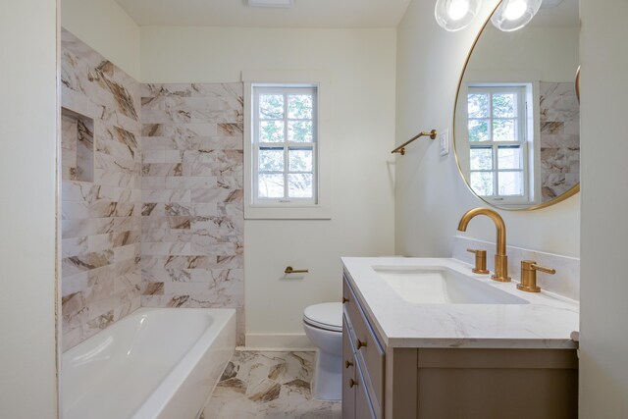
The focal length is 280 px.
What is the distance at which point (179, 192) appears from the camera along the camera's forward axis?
217 cm

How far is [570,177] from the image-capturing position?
762 mm

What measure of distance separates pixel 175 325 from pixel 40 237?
1.68 meters

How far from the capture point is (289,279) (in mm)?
2193

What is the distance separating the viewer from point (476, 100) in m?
1.12

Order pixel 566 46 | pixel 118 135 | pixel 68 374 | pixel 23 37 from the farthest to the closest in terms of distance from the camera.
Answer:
pixel 118 135
pixel 68 374
pixel 566 46
pixel 23 37

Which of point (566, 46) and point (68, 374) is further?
point (68, 374)

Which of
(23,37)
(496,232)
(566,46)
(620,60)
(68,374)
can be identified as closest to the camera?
(620,60)

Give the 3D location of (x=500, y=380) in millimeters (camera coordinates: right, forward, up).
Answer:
(332, 505, -303)

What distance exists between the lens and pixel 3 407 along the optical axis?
478 millimetres

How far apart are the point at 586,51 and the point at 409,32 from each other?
172 cm

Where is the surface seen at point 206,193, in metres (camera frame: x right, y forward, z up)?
(-0.82, 2.17, 0.12)

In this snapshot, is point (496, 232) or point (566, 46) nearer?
point (566, 46)

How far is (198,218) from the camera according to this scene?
2170mm

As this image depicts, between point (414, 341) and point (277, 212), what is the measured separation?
1.75m

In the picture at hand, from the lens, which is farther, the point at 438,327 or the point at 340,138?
the point at 340,138

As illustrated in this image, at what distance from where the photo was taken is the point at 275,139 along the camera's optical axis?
227 cm

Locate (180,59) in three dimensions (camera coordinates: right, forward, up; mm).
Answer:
(-1020, 2166, 1144)

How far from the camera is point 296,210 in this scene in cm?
217

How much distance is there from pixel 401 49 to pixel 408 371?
217cm

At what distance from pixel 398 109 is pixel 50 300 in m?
2.13

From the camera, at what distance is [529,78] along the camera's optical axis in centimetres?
89

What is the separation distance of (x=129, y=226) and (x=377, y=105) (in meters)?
2.03
